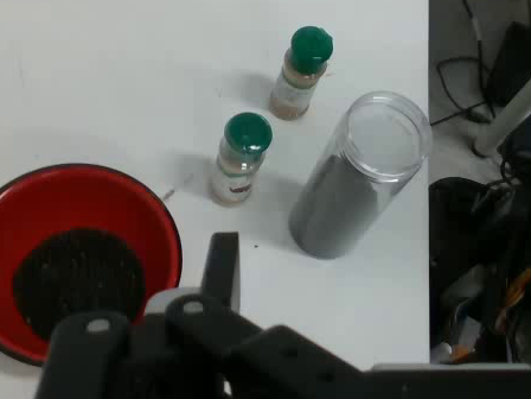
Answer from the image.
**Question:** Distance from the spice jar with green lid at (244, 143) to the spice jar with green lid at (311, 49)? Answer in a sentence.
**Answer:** That's roughly 10.9 centimetres.

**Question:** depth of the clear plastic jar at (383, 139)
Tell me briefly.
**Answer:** 48.3 centimetres or so.

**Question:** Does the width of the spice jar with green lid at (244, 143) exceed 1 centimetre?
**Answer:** Yes.

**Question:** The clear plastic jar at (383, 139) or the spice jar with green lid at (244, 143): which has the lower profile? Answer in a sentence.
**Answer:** It's the spice jar with green lid.

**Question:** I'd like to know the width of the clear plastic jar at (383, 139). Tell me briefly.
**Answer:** Around 6.0 centimetres across.

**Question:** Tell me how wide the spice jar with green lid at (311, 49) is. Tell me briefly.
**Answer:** Looks like 3.3 centimetres.

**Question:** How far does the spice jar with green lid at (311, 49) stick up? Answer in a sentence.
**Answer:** Its top is 10.1 centimetres up.

